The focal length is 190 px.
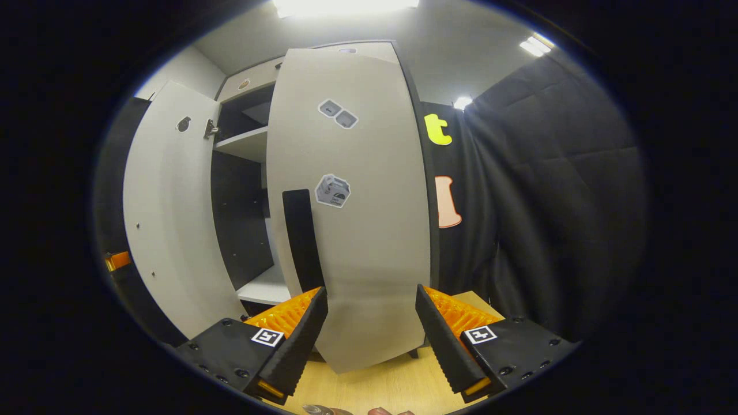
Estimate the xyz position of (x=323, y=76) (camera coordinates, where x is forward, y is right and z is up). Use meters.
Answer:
(0.263, -0.094, 0.307)

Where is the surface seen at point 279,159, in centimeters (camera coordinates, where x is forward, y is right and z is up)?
(27.1, -15.4, 9.9)

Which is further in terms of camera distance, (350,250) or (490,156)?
(490,156)

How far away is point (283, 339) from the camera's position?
0.210ft

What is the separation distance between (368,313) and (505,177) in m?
0.963

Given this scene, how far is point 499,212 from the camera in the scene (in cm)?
85.1

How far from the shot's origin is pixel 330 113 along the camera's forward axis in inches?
10.71

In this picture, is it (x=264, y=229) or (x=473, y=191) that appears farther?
(x=473, y=191)

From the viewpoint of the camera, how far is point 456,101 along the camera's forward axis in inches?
40.84

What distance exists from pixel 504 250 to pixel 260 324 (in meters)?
1.139

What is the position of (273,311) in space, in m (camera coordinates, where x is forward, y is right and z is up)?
(0.092, -0.065, -0.076)

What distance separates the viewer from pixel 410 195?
0.295m

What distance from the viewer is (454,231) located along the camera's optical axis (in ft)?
3.000

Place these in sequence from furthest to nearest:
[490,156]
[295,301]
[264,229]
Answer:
[490,156], [264,229], [295,301]

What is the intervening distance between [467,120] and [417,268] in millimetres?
1196

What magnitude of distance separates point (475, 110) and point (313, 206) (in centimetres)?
119.9

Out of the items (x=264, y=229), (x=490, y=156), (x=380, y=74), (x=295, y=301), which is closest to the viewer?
(x=295, y=301)

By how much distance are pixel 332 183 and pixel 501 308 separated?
3.856 ft

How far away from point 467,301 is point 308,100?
1.032m

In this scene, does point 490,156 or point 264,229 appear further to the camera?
point 490,156

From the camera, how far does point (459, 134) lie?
0.996 meters

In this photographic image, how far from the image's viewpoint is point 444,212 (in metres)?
0.904

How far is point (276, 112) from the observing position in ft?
0.861
